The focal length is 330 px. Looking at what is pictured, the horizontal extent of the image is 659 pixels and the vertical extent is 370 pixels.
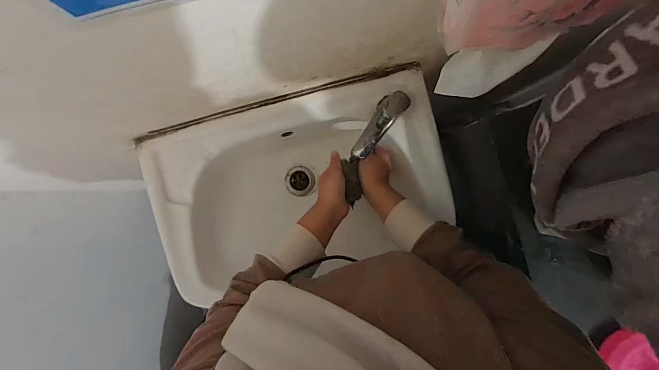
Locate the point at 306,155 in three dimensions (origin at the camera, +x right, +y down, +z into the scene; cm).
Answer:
(-4.9, -6.2, 70.3)

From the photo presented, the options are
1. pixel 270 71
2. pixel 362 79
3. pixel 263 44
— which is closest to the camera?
pixel 263 44

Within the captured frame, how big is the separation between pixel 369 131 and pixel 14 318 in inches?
29.88

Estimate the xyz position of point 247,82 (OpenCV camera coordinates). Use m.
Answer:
(-0.113, -0.141, 0.452)

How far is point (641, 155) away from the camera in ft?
0.62

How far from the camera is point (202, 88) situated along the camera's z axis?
0.43 meters

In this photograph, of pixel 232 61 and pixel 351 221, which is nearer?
pixel 232 61

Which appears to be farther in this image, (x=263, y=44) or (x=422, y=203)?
(x=422, y=203)

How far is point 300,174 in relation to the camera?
28.75 inches

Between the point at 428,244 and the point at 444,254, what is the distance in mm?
26

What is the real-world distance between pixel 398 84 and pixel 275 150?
0.28 metres

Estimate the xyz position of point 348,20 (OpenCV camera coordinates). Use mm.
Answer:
(21, -178, 355)

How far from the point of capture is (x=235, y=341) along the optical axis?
30.8 centimetres

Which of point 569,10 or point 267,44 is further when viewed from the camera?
point 267,44

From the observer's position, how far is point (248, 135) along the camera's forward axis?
64.8 centimetres

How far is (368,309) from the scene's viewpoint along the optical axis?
0.35 meters

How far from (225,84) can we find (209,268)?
1.176ft

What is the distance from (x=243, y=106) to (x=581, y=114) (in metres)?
0.46

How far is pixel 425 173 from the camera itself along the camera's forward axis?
1.910 ft

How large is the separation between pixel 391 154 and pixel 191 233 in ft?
1.29

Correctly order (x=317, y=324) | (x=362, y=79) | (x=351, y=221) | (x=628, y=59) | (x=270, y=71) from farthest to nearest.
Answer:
(x=351, y=221) → (x=362, y=79) → (x=270, y=71) → (x=317, y=324) → (x=628, y=59)

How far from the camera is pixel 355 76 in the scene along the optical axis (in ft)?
1.79

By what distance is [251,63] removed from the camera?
39.5 centimetres
